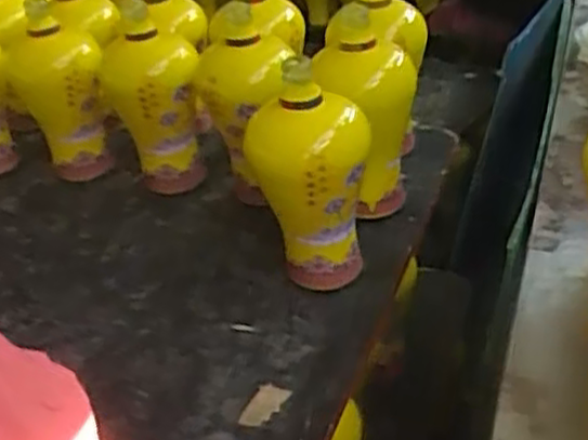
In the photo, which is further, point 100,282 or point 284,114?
point 100,282

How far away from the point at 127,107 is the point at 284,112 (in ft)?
0.753

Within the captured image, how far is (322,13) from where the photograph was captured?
6.055 feet

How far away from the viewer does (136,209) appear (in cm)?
87.3

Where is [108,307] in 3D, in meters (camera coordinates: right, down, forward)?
(-0.170, 0.080, 0.763)

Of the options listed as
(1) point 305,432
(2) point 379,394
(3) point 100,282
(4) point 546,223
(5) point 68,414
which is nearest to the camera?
(5) point 68,414

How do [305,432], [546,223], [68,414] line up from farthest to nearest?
[546,223] → [305,432] → [68,414]

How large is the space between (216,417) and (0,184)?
45.2cm

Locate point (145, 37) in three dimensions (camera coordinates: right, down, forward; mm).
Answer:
(-141, -174, 788)

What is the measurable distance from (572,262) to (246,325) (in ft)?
0.894

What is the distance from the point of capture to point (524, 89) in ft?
3.915

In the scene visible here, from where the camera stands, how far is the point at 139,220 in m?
0.857

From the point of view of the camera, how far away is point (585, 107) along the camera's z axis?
80.6 cm

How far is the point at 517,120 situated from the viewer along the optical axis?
125.4 centimetres

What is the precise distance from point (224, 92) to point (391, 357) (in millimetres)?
358

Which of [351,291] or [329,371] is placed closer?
[329,371]

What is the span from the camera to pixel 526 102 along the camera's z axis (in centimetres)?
121.6

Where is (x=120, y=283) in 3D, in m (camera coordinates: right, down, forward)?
(-0.164, 0.061, 0.789)

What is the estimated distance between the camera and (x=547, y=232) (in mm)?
668

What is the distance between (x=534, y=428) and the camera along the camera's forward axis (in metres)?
0.502

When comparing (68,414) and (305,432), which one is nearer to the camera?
(68,414)

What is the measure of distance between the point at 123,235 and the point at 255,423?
0.298 m

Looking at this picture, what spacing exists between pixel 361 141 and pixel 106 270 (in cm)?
29.3
